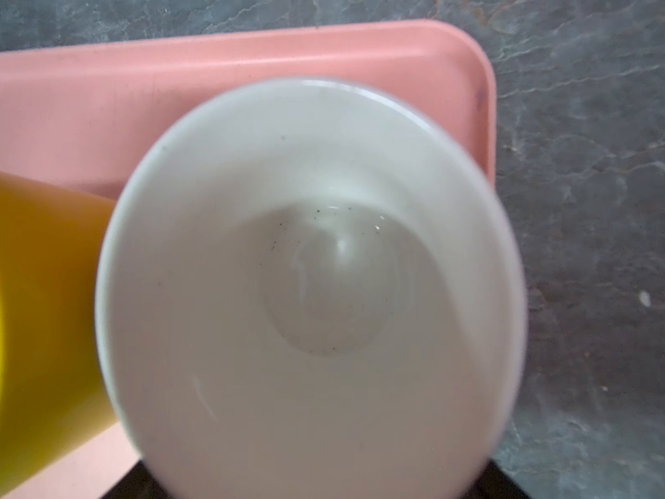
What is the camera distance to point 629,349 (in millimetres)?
133

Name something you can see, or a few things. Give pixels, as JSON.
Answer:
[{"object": "pale cup", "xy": [326, 281]}]

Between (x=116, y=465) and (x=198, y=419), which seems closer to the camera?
(x=198, y=419)

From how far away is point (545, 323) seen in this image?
0.136 m

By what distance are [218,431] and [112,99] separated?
186 mm

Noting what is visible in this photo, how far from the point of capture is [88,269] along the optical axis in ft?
0.211

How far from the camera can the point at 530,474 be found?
0.133 meters

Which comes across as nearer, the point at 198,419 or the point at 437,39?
the point at 198,419

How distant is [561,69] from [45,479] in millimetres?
338

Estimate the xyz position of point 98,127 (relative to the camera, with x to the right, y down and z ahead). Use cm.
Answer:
(-14.2, -6.9, 15.7)

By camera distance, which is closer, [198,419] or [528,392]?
[198,419]

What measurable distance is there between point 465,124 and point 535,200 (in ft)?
0.152

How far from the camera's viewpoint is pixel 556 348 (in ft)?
0.444

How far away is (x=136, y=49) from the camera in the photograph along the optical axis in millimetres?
149

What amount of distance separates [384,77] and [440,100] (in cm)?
3.0

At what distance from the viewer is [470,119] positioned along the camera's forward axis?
137 mm

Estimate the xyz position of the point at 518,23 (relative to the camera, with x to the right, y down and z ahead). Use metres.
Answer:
(0.091, -0.104, 0.143)

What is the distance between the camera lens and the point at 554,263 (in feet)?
0.449
